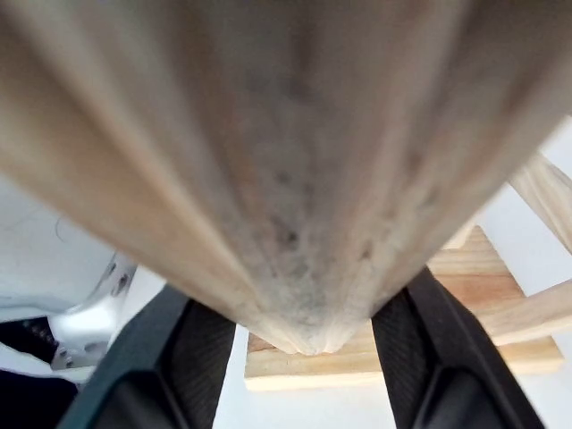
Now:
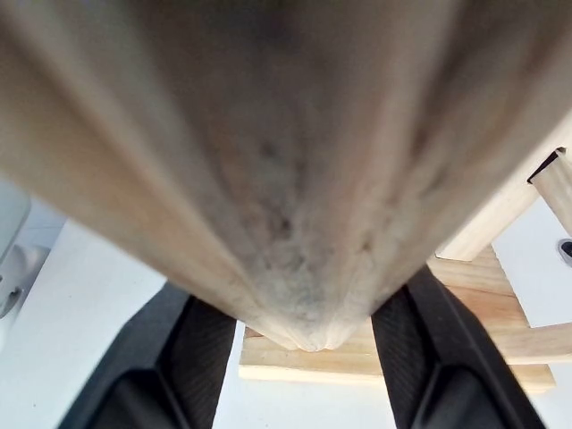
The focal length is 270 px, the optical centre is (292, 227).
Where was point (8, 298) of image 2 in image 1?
[119, 281]
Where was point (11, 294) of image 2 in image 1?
[120, 278]
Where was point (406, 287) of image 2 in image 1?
on the gripper
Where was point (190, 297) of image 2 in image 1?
on the gripper
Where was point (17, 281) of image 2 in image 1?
[124, 269]
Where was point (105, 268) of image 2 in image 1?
hidden
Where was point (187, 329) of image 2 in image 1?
on the gripper
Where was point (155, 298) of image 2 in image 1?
on the gripper
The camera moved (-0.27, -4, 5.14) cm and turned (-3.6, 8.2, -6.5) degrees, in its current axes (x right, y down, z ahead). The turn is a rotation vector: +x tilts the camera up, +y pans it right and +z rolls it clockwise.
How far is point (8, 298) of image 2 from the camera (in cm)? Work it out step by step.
Match in image 1: (119, 281)
Lens distortion: small
Corrected for the turn = (119, 281) rotated by (3.6, -8.2, 6.5) degrees = (56, 244)
Shift in y = 244 - 298 = -54 px
Pixels from centre = 244 - 227 = 17 px
Depth = (focal length * move down - pixels from centre * move ahead) / shift = (270 * (-4) - 17 * 5.14) / (-54) = (-1080 - 87.38) / (-54) = -1167.38 / (-54) = 21.6 cm
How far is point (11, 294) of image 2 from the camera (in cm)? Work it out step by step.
Match in image 1: (120, 278)
Lens distortion: small
Corrected for the turn = (120, 278) rotated by (3.6, -8.2, 6.5) degrees = (57, 241)
Shift in y = 241 - 294 = -53 px
Pixels from centre = 241 - 227 = 14 px
Depth = (focal length * move down - pixels from centre * move ahead) / shift = (270 * (-4) - 14 * 5.14) / (-53) = (-1080 - 71.96) / (-53) = -1151.96 / (-53) = 21.7 cm
